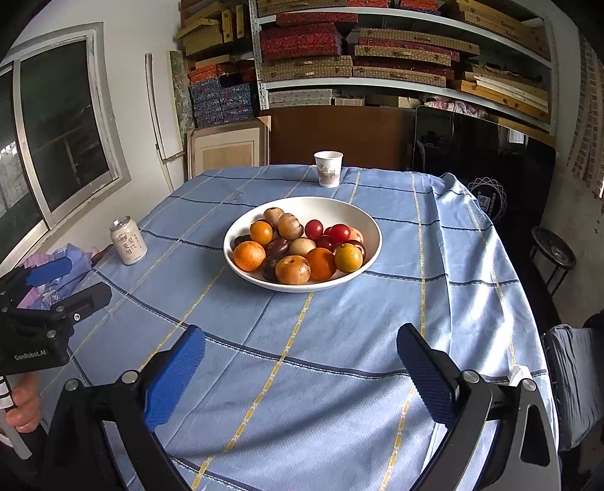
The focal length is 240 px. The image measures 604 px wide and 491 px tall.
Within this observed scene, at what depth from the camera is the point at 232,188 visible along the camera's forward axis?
2.153 feet

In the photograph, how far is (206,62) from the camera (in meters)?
1.27

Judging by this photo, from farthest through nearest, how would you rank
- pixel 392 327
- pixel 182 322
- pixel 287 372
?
1. pixel 182 322
2. pixel 392 327
3. pixel 287 372

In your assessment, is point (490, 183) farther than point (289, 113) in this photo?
No

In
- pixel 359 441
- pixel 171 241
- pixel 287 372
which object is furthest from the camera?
pixel 171 241

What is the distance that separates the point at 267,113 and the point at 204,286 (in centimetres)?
132.7

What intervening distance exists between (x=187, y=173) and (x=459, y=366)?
1928 millimetres

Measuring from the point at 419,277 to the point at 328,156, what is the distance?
406mm

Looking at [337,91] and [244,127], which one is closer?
[337,91]

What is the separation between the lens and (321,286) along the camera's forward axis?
0.29m

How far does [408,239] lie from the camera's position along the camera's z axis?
415 millimetres

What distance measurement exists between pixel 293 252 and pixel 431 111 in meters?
1.16

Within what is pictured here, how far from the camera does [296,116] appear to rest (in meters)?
1.30

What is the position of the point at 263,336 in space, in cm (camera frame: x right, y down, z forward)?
(-4.8, 11.2, 28.0)

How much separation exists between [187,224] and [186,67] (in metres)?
1.61

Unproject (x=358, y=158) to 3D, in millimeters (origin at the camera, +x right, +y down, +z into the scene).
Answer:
(328, -514, 1325)

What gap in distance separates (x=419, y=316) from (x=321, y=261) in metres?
0.15

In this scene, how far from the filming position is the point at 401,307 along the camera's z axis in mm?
298

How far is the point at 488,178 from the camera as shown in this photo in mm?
1015

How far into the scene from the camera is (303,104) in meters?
1.29

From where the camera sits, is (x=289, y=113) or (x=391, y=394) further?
(x=289, y=113)

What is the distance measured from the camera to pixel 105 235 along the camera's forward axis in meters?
1.07

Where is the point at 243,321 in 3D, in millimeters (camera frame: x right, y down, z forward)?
(-77, 100, 299)
